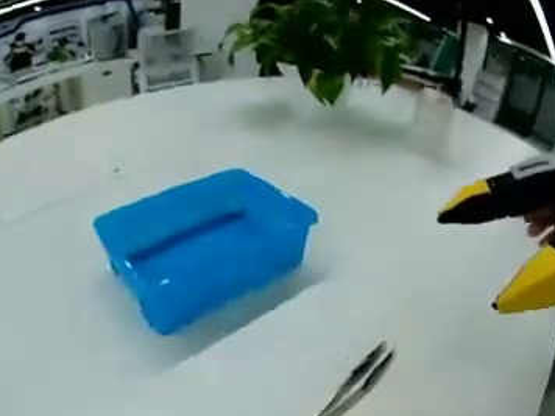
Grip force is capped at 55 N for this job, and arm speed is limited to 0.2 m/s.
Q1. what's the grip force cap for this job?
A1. The grip force is capped at 55 N.

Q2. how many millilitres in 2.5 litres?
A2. 2.5 litres is 2500 millilitres.

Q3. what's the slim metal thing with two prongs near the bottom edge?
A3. A pair of tweezers

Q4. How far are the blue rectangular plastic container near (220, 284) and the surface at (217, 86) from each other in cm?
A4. 94.6 cm

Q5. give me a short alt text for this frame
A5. A blue plastic bin on a white table with tweezers, a leafy plant and yellow-tipped gripper jaws in view.

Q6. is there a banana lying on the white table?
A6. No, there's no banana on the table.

